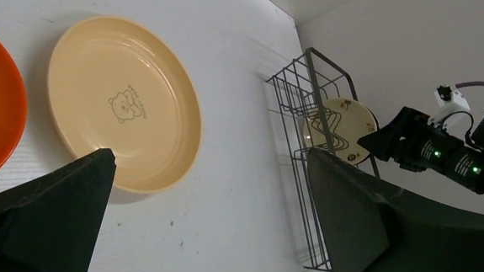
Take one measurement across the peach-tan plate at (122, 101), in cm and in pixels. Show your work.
Real span ≈ 19.3 cm
Edge pixels: (54, 50), (195, 156)
Span in the image = √((195 - 54)² + (156 - 50)²) = 176 px
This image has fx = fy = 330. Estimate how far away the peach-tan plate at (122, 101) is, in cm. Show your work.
Distance from the camera = focal length × real span / span in the image = 330 × 19.3 / 176 = 36.2 cm
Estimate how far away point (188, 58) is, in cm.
49.2
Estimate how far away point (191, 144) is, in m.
0.41
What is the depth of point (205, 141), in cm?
46.8
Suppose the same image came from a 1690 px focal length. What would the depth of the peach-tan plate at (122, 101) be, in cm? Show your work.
Distance from the camera = focal length × real span / span in the image = 1690 × 19.3 / 176 = 185.3 cm
